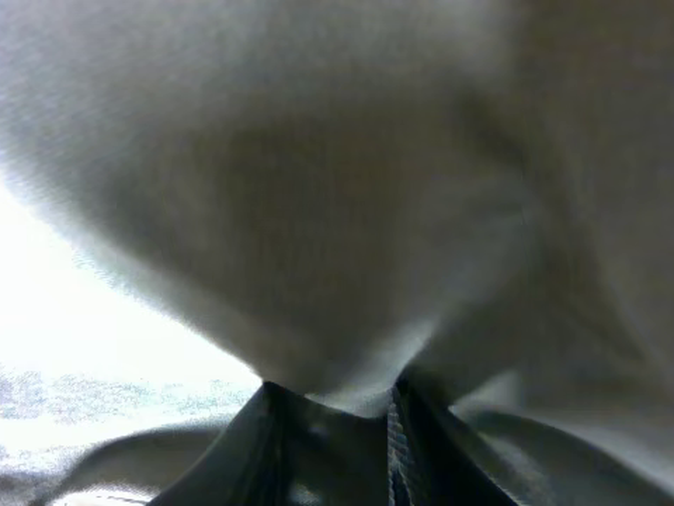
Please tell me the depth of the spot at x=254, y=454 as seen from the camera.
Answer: 2.7 inches
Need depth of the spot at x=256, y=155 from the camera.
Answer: 2.9 inches
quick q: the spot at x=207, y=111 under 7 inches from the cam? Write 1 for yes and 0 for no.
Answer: 1
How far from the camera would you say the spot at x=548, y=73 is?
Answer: 2.8 inches
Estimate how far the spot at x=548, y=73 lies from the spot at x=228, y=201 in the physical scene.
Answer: 2.2 inches
